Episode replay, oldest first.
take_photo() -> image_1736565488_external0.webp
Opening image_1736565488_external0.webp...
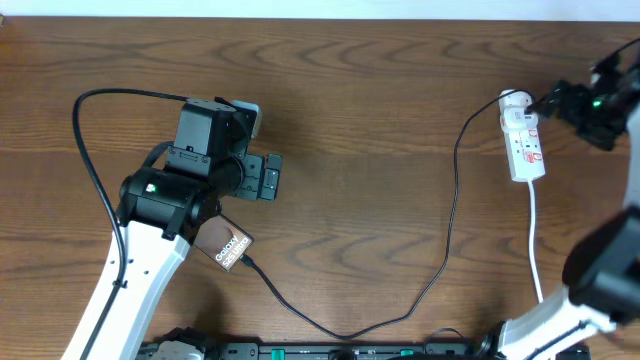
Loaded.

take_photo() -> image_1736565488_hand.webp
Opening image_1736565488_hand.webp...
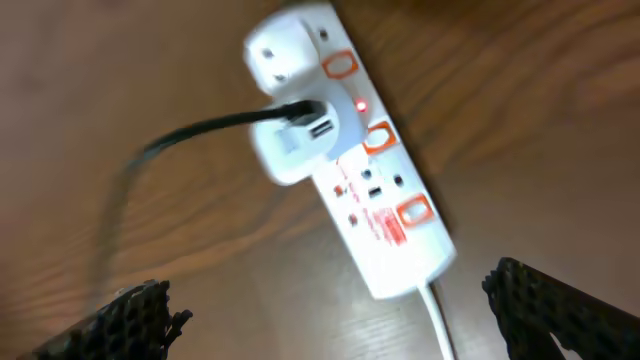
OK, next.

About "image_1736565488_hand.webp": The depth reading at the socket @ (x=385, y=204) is 0.22m.
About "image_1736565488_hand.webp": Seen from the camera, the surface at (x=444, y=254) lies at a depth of 0.21m.
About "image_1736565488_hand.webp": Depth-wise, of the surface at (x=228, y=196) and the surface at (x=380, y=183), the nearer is the surface at (x=380, y=183).
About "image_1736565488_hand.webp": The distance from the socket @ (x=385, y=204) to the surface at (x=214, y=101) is 0.16m.
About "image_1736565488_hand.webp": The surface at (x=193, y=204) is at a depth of 0.29m.
